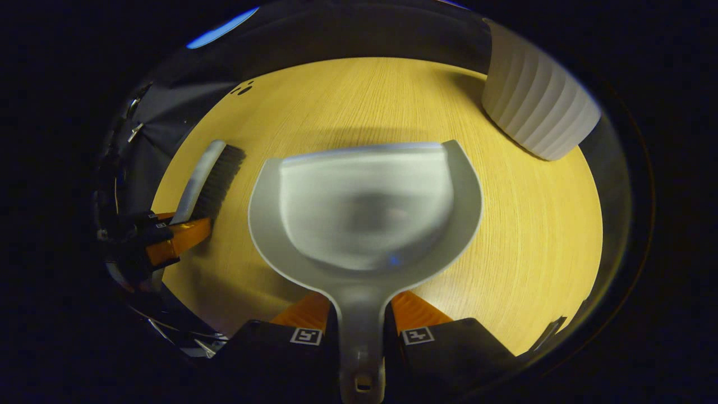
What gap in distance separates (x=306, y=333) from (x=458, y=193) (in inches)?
6.29

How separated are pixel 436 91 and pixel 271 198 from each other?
0.259 meters

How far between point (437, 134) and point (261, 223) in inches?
7.70

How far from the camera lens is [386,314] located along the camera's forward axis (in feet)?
0.294

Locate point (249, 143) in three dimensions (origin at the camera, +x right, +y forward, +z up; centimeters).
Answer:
(-13.9, 18.3, 9.0)

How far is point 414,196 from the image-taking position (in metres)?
0.155

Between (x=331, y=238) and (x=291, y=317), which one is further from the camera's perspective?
(x=331, y=238)

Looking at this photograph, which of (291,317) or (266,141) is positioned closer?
(291,317)

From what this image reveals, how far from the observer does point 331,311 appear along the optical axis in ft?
0.306

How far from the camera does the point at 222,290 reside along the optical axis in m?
0.129

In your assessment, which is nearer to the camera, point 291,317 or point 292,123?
point 291,317

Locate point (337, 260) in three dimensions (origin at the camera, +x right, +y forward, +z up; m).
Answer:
(-0.020, 0.148, -0.053)

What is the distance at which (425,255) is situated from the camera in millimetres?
137

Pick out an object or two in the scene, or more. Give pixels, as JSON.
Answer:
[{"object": "bin", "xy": [535, 109]}, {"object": "desktop", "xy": [538, 224]}]

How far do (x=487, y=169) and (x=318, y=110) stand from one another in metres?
0.202

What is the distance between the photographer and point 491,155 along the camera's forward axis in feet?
0.474

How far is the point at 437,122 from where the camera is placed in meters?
0.162

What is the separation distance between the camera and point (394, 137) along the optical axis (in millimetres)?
161
